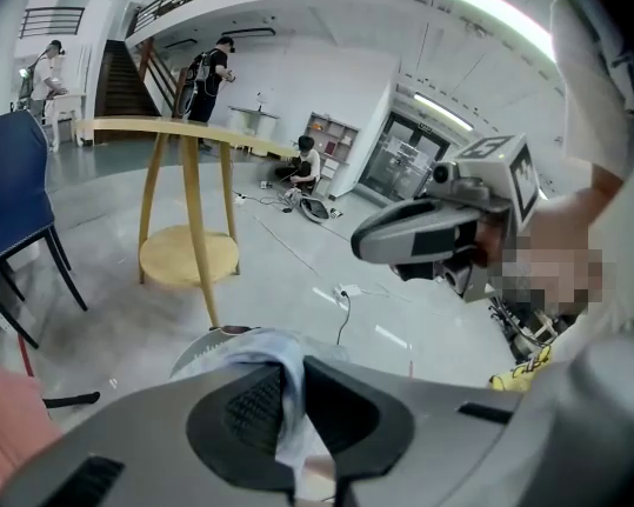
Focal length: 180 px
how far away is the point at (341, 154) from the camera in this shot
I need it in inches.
114.1 inches

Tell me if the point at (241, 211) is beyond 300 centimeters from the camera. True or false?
false

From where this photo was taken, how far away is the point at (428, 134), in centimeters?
429.3 centimeters

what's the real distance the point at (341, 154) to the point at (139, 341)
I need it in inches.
133.4 inches

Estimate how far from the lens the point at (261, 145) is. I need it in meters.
0.268 meters

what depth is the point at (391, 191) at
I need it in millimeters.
5296 millimeters

